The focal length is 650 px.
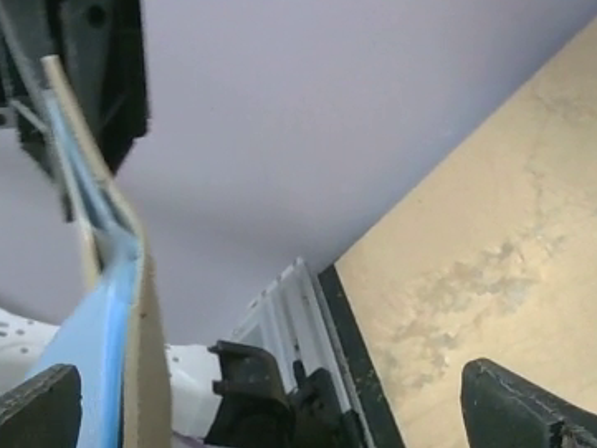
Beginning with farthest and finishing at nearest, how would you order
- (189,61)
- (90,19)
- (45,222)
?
(45,222), (189,61), (90,19)

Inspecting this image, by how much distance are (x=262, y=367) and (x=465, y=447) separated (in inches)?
7.02

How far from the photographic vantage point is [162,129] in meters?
0.719

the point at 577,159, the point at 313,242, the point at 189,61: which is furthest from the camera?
the point at 313,242

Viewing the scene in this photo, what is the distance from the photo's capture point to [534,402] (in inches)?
4.32

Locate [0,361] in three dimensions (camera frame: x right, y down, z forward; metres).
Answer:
(-0.211, 0.097, 0.444)

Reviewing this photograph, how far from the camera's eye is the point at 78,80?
0.868 ft

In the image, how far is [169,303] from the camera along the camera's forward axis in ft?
2.731

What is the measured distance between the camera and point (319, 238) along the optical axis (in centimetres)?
82.1

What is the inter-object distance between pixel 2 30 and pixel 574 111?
0.526 m

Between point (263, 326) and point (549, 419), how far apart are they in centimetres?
72.7

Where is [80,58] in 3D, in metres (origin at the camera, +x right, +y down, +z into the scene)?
(-0.088, -0.066, 0.266)

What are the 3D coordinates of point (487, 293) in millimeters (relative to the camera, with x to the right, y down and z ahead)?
(167, 62, 580)

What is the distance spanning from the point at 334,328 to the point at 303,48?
0.982ft

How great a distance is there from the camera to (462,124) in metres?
0.769

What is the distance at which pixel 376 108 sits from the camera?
746 mm

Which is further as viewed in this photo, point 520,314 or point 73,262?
point 73,262

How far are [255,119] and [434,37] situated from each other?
0.208m

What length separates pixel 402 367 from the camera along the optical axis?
23.80 inches

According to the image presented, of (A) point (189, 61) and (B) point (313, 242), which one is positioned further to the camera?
(B) point (313, 242)

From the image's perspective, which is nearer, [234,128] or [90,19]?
[90,19]

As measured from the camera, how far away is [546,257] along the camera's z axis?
0.554 metres

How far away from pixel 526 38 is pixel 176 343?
563 millimetres
